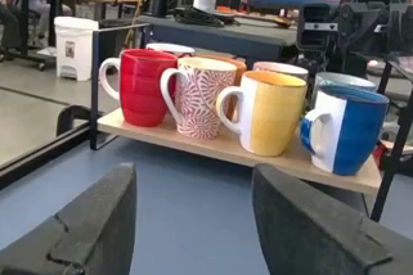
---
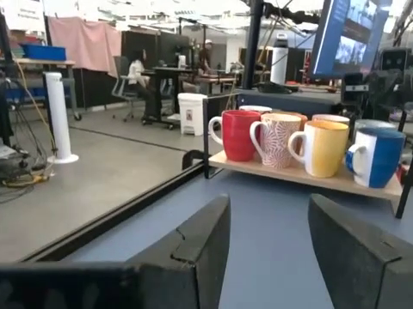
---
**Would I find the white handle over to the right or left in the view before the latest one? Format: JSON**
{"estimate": "left"}

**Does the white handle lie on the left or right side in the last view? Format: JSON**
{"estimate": "right"}

